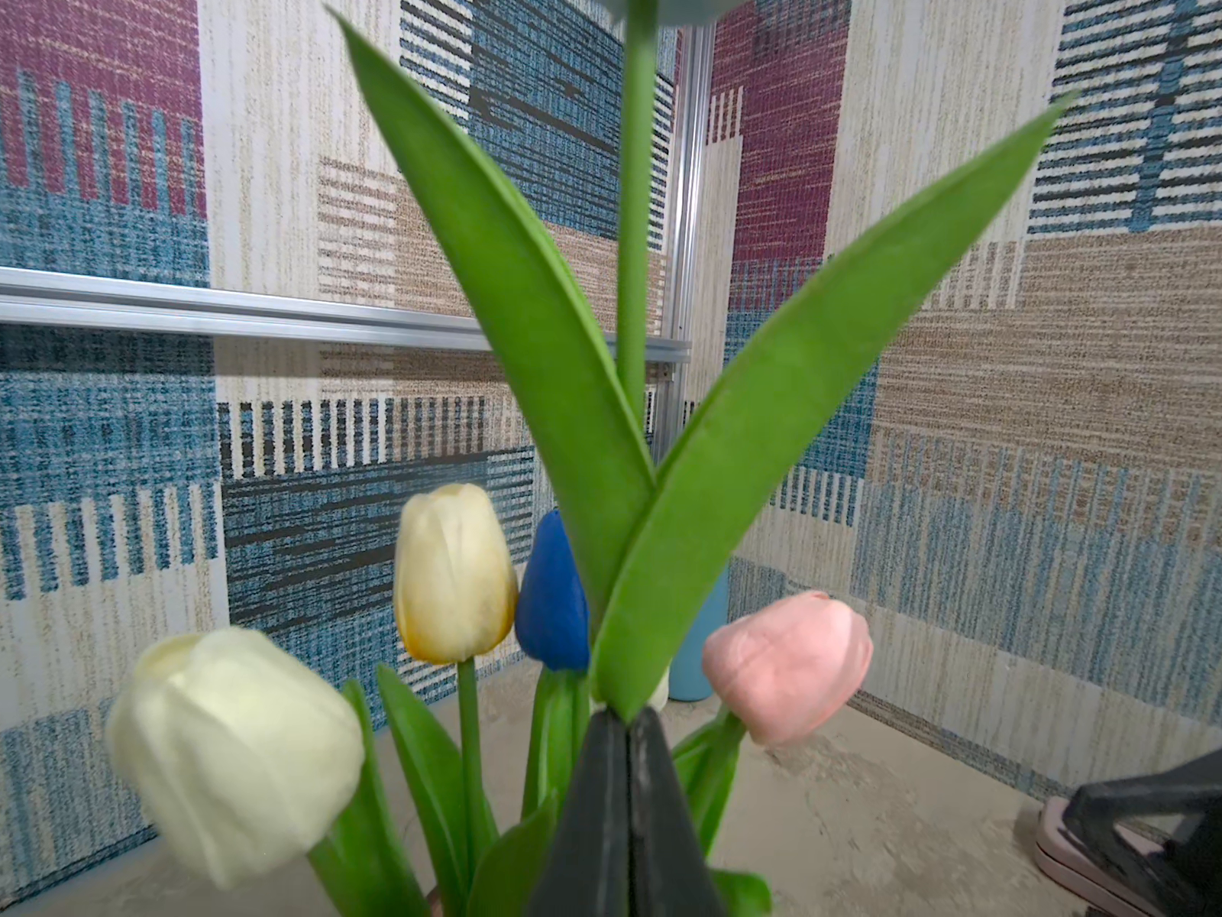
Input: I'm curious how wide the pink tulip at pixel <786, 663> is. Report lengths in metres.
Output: around 0.042 m
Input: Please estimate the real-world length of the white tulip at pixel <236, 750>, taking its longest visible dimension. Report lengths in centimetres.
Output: around 4.2 cm
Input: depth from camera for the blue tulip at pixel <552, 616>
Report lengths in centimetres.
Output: around 13.5 cm
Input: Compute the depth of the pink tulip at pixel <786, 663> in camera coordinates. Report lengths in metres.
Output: around 0.136 m
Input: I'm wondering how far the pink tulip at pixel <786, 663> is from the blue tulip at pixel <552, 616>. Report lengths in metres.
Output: around 0.063 m
